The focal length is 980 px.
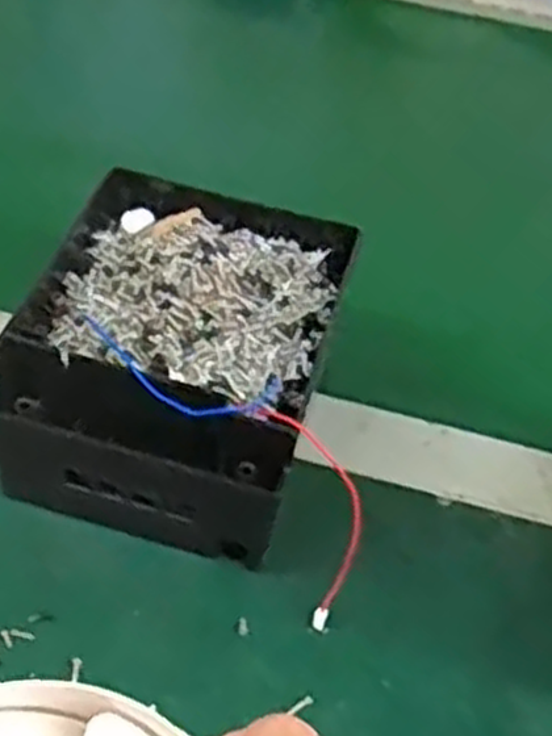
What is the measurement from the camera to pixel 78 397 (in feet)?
1.200

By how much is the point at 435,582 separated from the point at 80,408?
6.25 inches

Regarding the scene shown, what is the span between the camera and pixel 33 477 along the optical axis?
0.382 meters

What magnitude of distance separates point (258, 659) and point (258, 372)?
0.359 feet

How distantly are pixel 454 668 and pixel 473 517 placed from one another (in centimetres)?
7.0

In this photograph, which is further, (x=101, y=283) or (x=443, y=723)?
(x=101, y=283)

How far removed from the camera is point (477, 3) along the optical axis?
2.424ft

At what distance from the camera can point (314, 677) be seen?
36.7 centimetres

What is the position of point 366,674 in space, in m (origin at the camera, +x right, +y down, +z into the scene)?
(0.034, 0.116, 0.371)

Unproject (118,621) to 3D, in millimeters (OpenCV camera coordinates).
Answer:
(-61, 99, 379)

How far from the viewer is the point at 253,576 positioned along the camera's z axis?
0.396 m

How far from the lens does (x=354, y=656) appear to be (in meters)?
0.374

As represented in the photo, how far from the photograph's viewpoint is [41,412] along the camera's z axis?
370mm

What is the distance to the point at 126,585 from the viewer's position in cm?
38.9

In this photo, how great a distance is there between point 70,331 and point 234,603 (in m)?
0.127

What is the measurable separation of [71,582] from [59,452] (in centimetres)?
5.4

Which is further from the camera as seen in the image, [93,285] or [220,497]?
[93,285]

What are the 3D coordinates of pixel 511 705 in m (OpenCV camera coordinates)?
(0.089, 0.127, 0.373)

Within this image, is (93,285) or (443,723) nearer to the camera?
(443,723)

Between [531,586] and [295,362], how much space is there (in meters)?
0.134

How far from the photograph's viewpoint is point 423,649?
380 millimetres
